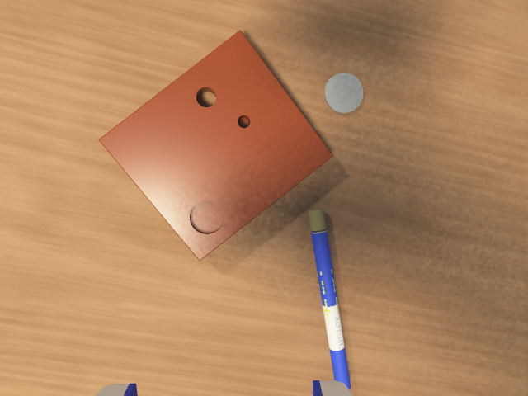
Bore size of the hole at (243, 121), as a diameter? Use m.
approx. 0.007 m

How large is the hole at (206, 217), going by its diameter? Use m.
approx. 0.019 m

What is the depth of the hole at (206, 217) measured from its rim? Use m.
approx. 0.004 m

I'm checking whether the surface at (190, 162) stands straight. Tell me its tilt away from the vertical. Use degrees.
approx. 90 degrees

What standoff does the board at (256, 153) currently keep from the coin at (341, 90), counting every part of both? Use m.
approx. 0.018 m

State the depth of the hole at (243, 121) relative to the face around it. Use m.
approx. 0.013 m

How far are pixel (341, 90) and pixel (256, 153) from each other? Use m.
approx. 0.064 m

